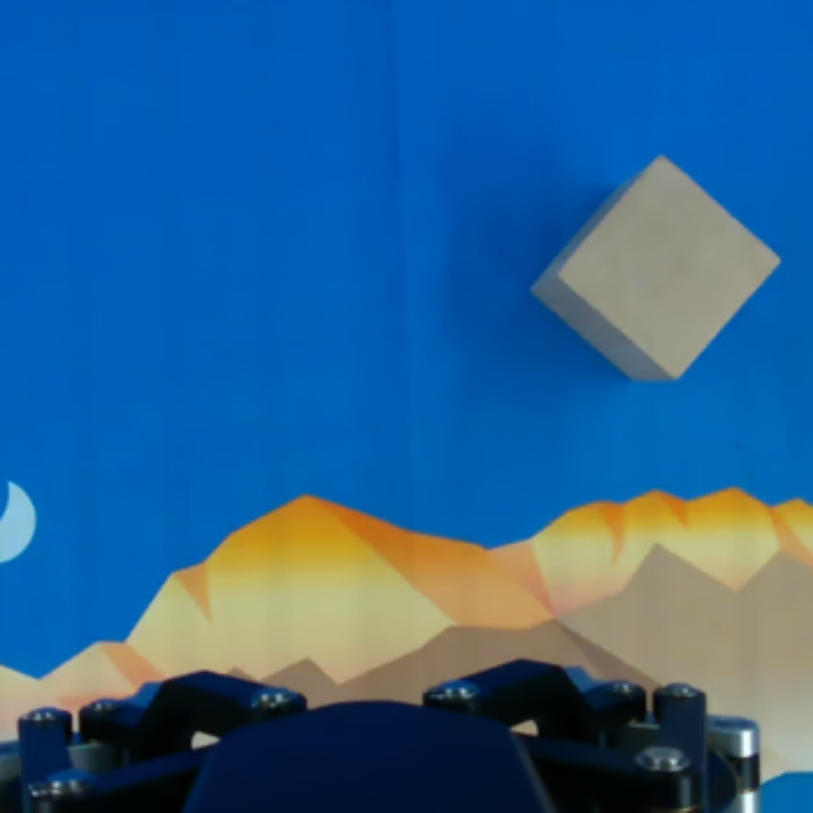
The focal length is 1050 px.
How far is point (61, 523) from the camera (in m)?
0.446
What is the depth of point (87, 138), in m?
0.443
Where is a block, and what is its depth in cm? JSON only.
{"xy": [665, 265], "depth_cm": 38.6}
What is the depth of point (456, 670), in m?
0.448
